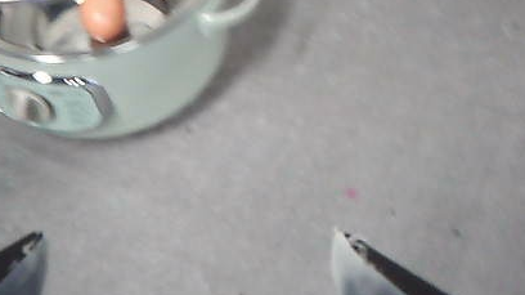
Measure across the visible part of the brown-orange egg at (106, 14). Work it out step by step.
Real span ≈ 4.1 cm
Opposite edges: (80, 20), (125, 11)
Span in the image = sqrt((125 - 80)^2 + (20 - 11)^2) = 46 px
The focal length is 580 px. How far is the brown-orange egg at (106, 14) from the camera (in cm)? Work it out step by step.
Distance = focal length * real span / span in the image = 580 * 4.1 / 46 = 51.7 cm
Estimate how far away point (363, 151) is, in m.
0.519
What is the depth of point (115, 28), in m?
0.522
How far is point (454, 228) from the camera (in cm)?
47.9
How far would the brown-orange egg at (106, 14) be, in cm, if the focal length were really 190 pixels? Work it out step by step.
Distance = focal length * real span / span in the image = 190 * 4.1 / 46 = 16.9 cm
